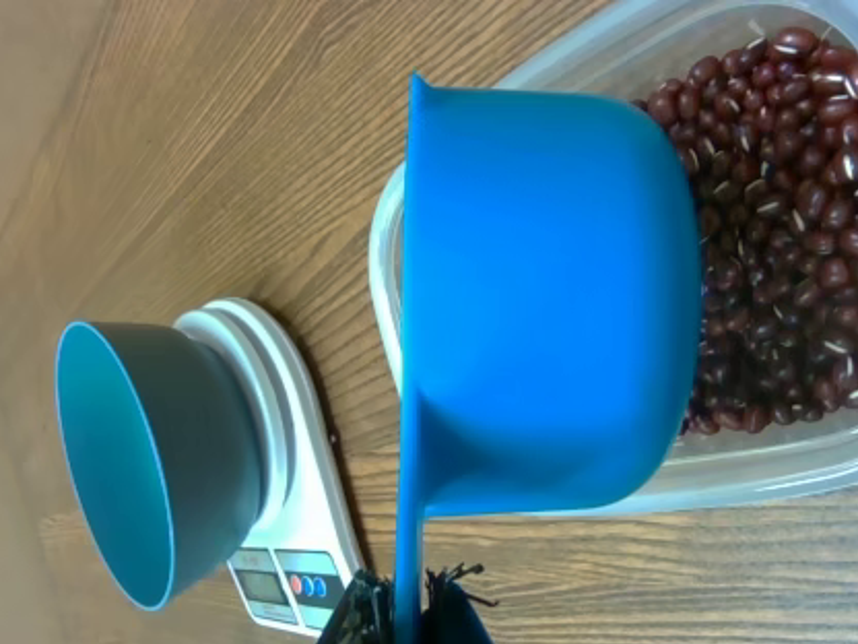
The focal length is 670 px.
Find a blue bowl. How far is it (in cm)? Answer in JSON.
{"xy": [161, 446], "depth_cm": 31.4}
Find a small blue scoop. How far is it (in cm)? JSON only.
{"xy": [549, 244], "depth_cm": 9.7}
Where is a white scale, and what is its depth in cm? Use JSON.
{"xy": [293, 566], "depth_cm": 41.3}
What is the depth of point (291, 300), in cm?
39.6
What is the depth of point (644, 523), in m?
0.252
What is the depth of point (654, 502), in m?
0.170
